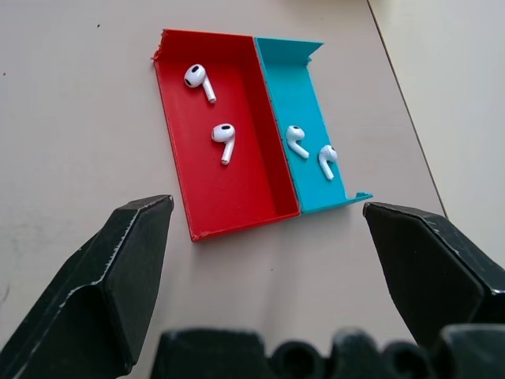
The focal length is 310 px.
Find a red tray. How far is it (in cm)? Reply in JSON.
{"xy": [245, 193], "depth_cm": 23.9}
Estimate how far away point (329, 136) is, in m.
0.292
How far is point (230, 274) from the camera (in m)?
0.218
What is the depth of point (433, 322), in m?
0.071
